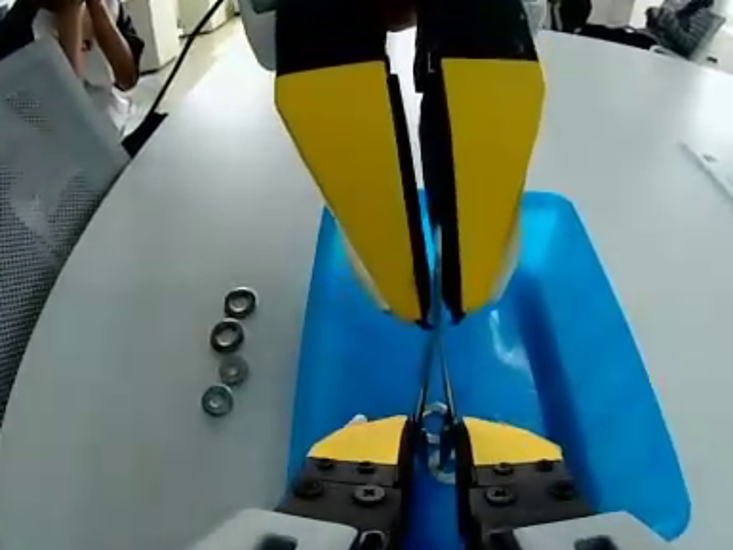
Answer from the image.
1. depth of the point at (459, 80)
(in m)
0.065
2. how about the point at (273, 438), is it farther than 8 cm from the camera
Yes
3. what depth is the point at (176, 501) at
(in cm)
14.1
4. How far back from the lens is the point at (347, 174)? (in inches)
2.6
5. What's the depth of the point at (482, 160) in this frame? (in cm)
6.6
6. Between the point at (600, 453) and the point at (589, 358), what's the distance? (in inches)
1.7
